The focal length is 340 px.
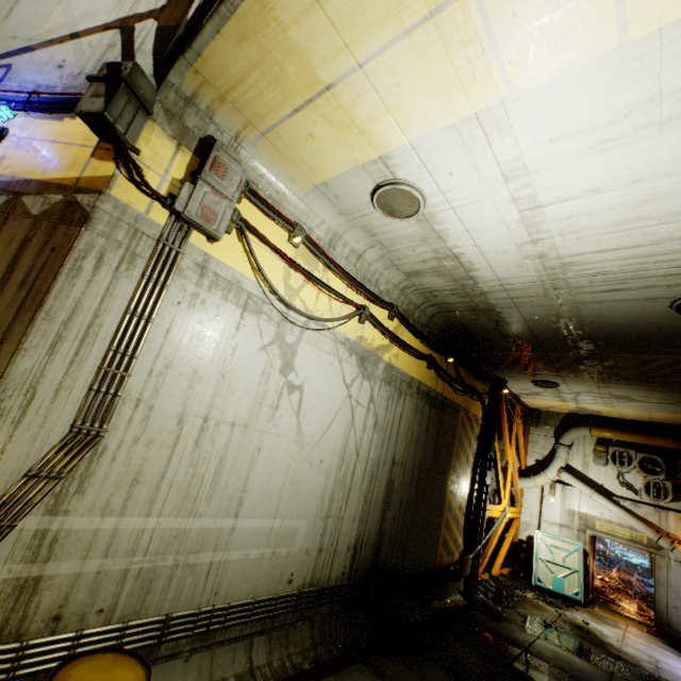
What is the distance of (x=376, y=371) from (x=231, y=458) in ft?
11.6

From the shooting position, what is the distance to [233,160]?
464cm

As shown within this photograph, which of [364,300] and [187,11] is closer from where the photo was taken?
[187,11]

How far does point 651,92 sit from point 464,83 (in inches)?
65.3

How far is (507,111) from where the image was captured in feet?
11.8

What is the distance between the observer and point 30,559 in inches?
129

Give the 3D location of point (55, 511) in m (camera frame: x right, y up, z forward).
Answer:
(-2.86, -1.72, 3.43)

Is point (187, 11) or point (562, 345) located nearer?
point (187, 11)

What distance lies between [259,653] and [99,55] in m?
8.65

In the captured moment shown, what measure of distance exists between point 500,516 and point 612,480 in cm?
498

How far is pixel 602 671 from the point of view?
7879 mm

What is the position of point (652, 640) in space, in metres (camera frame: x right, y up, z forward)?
(10.02, -9.61, 10.93)

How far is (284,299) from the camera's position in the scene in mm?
5348

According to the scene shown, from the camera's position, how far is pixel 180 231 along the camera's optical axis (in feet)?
14.1

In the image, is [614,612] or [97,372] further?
[614,612]

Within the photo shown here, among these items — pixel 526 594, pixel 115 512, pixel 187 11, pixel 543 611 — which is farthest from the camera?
pixel 526 594

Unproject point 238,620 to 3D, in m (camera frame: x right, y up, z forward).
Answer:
(-1.46, -4.03, 4.89)

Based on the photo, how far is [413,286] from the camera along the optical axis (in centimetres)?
777

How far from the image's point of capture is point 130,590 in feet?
12.8

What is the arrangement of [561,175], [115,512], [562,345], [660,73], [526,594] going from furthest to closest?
[526,594]
[562,345]
[561,175]
[115,512]
[660,73]

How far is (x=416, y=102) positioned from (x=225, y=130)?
2.58 m

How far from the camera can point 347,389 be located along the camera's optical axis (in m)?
6.64

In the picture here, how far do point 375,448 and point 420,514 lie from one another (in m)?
2.87
